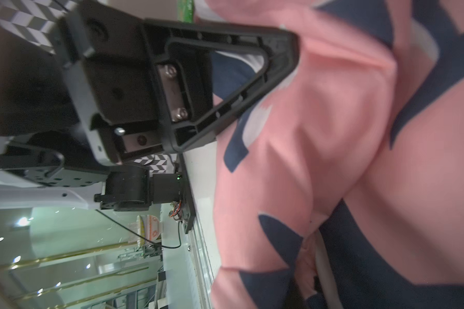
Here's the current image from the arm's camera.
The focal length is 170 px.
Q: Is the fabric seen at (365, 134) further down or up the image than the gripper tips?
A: up
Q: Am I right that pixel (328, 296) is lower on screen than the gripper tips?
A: yes
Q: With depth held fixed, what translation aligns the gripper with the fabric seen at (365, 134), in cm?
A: right: 3.6, up: 6.9
